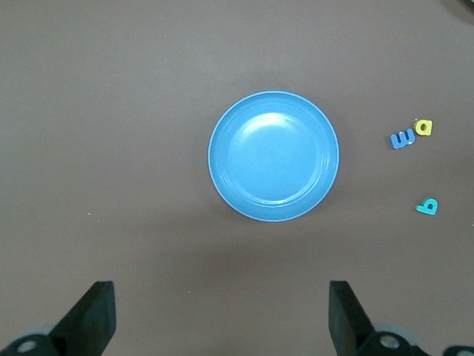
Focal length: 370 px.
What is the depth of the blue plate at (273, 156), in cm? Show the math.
Real size ≈ 19.9 cm
Edges: (227, 202), (320, 109)
Size in pixels = sqrt((320 - 227)^2 + (202 - 109)^2) = 132 px
Distance from the camera = focal length * real size / size in pixels = 370 * 19.9 / 132 = 55.8 cm
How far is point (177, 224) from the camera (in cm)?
57.7
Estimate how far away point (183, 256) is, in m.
0.581
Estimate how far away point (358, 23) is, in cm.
56.3
